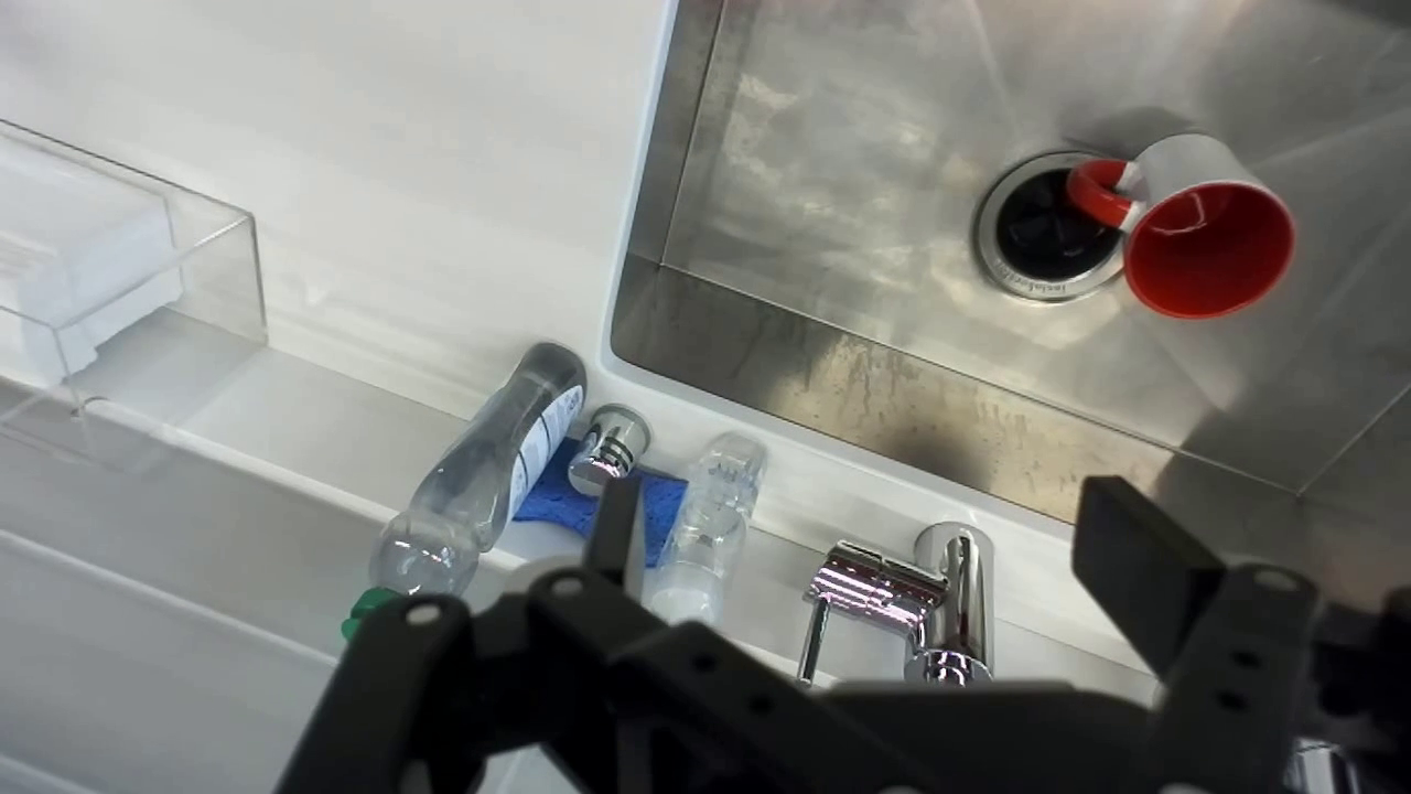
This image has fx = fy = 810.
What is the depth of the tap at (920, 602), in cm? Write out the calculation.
Physical size ≈ 11.5 cm
Edges: (811, 601), (991, 604)
Apparent size = √((991 − 811)² + (604 − 601)²) = 180 px
Depth = focal length × physical size / apparent size = 810 × 11.5 / 180 = 51.8 cm
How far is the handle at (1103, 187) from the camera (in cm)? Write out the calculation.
Physical size ≈ 4.7 cm
Edges: (1070, 174), (1144, 203)
Apparent size = √((1144 − 1070)² + (203 − 174)²) = 79 px
Depth = focal length × physical size / apparent size = 810 × 4.7 / 79 = 48.2 cm
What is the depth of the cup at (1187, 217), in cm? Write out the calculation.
Physical size ≈ 11.8 cm
Edges: (1143, 151), (1247, 305)
Apparent size = √((1247 − 1143)² + (305 − 151)²) = 186 px
Depth = focal length × physical size / apparent size = 810 × 11.8 / 186 = 51.4 cm
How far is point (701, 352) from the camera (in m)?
0.61
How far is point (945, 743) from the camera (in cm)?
8.8
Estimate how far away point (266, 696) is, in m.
0.44
